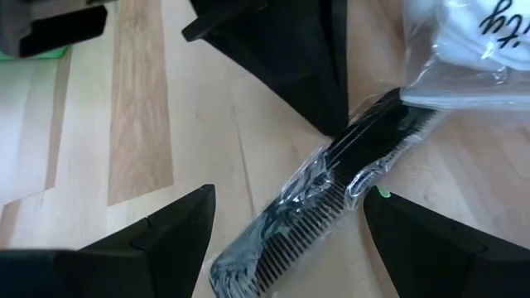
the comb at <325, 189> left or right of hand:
Right
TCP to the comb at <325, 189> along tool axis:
10 mm
